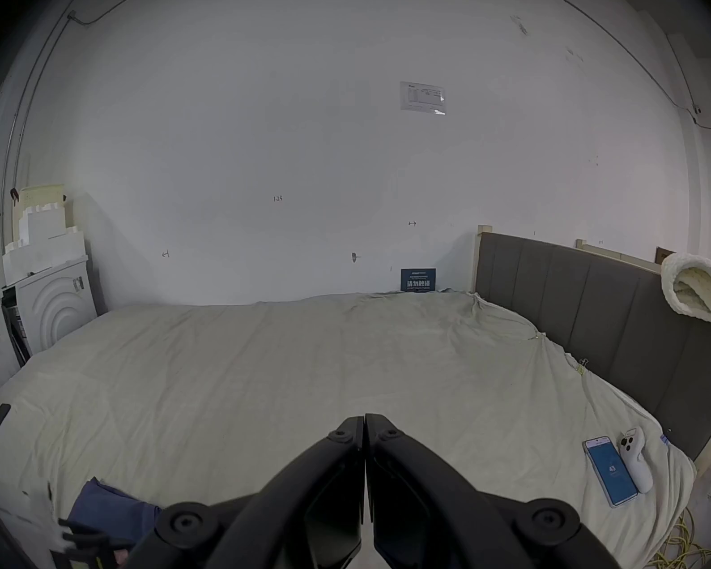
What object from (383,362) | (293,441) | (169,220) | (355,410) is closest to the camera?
(293,441)

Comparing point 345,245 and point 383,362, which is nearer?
point 383,362

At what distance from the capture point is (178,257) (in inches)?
43.61

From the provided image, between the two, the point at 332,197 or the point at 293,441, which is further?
the point at 332,197

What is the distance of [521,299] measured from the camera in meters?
0.760

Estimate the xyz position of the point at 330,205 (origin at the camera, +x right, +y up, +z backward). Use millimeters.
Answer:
(-114, 356, -1111)

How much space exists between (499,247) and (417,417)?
80.1 centimetres

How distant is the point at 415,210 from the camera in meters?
1.140

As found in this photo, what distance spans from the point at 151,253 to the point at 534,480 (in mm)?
1680

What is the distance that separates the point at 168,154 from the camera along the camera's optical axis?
38.08 inches

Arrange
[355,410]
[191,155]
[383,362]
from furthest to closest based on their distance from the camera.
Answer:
1. [191,155]
2. [383,362]
3. [355,410]

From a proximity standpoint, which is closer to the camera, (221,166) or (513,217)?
(221,166)

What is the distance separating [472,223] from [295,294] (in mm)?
938

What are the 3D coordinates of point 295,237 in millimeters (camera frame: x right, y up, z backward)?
(-272, 218, -1136)

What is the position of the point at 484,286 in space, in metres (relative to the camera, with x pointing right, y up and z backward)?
(0.568, -0.002, -1.028)

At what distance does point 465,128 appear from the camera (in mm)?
1041

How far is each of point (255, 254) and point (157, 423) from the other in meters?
0.879

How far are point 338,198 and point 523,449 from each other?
1100 mm

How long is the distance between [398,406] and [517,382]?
0.281m

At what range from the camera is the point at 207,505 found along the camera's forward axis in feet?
0.764

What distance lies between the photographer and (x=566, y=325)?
1.776 ft

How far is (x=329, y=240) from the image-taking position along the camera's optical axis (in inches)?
45.36

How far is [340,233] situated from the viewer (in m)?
1.146
